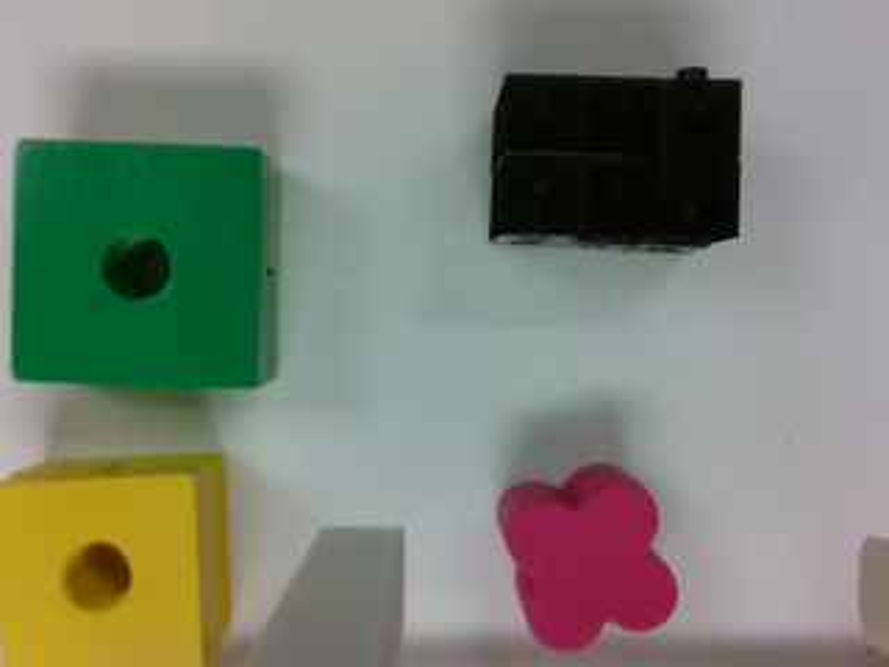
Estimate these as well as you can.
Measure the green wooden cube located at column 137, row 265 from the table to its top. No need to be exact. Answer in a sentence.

I'd say 29 millimetres.

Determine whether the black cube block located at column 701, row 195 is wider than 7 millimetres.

yes

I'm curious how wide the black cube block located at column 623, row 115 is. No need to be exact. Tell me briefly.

Approximately 19 millimetres.

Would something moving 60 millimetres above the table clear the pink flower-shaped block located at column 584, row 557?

yes

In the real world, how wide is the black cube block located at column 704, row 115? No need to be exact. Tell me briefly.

Maybe 17 millimetres.

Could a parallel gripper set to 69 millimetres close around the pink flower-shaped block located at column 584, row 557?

yes

